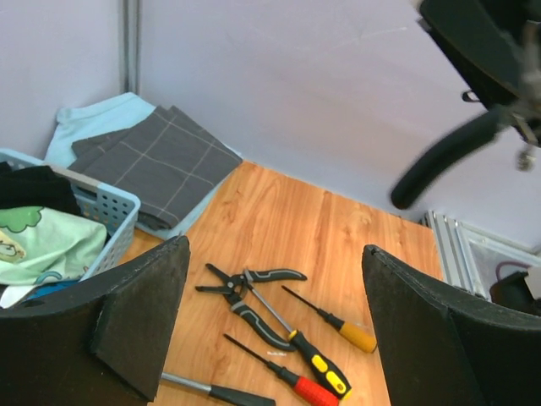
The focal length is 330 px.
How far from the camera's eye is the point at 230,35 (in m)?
0.603

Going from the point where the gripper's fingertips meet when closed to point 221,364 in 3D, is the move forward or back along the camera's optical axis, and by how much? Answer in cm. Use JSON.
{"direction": "forward", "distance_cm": 26.2}

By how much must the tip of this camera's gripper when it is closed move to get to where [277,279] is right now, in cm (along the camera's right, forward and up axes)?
(0.4, 36.7, -9.6)

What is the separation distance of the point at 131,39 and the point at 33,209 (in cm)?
41.2

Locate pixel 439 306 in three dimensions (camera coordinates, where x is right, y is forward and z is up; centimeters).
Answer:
(4.0, 7.9, -2.4)

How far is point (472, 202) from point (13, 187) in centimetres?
83.8

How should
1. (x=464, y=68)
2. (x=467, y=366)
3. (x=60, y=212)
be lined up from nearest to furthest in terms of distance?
(x=467, y=366), (x=464, y=68), (x=60, y=212)

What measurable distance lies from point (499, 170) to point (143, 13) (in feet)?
2.533

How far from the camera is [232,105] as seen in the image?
694mm

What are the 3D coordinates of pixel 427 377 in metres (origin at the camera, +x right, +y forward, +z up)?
(0.039, 0.083, -0.044)

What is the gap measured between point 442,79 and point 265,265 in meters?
0.454

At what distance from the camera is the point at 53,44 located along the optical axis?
47.0 centimetres

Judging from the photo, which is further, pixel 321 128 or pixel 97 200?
pixel 321 128

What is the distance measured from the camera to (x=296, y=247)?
581 millimetres

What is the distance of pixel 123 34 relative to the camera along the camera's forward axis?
2.024 feet

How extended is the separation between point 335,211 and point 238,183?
20.5 cm

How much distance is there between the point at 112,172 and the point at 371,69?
48.0cm

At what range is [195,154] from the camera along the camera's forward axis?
597 mm

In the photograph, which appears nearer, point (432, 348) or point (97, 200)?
point (432, 348)

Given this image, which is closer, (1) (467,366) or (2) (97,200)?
(1) (467,366)

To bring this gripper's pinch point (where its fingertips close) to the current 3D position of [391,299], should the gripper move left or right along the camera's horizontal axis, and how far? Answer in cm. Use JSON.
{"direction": "right", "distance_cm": 3.9}

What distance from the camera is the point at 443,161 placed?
0.451 ft

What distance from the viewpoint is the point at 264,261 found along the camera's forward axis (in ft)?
1.770

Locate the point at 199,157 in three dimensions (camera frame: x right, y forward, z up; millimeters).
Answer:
(-138, 595, 87)

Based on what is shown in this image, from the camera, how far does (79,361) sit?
0.225ft

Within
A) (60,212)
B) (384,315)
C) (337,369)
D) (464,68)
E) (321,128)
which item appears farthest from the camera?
(321,128)

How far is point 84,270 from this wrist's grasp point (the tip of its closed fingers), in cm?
31.0
